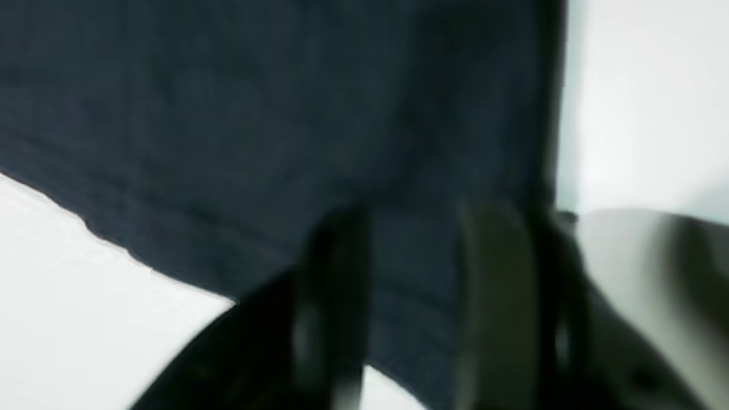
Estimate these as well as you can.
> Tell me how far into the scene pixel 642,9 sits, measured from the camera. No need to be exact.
approx. 11 cm
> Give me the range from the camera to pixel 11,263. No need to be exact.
approx. 36 cm
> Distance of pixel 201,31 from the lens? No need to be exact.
approx. 19 cm
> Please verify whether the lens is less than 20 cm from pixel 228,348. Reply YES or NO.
YES
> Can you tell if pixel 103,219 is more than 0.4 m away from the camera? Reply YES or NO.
NO
